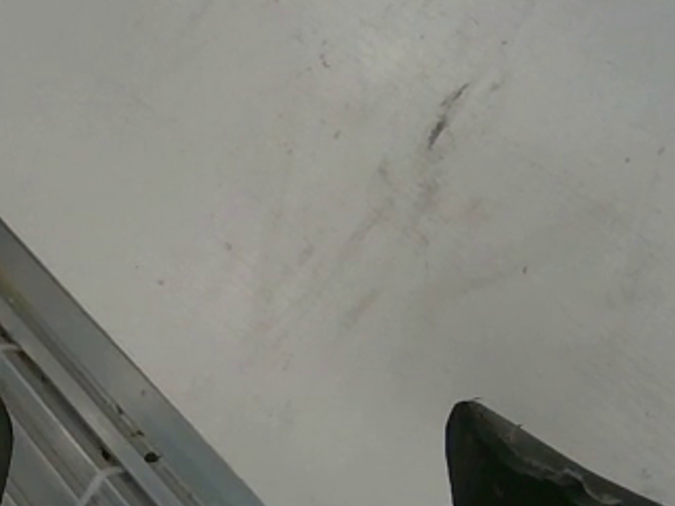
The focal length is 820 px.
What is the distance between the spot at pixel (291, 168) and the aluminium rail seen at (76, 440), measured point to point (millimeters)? 165 mm
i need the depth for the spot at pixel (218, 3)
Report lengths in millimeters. 382 mm
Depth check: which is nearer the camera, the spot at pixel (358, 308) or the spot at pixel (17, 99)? the spot at pixel (358, 308)
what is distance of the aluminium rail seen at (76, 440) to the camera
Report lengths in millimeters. 375 mm
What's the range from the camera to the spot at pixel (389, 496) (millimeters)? 302 mm
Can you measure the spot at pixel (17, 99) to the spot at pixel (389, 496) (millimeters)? 286 mm
